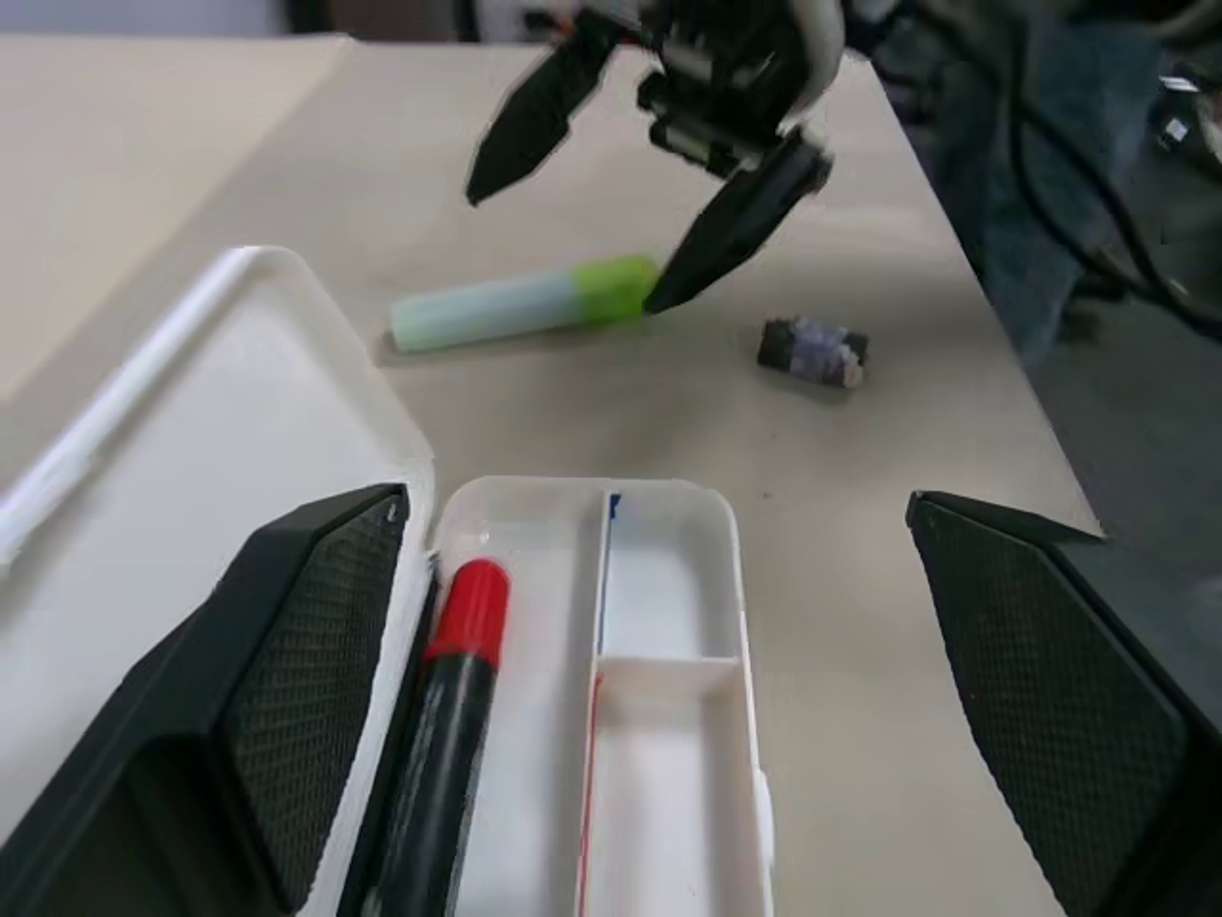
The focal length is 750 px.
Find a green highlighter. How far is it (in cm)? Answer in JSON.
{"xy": [600, 291], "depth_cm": 29.3}
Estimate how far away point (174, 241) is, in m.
0.37
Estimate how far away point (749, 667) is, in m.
0.18
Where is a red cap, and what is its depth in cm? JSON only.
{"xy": [472, 616], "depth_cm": 18.6}
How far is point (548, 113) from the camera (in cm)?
25.2
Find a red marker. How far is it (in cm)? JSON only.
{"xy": [434, 793], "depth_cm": 15.4}
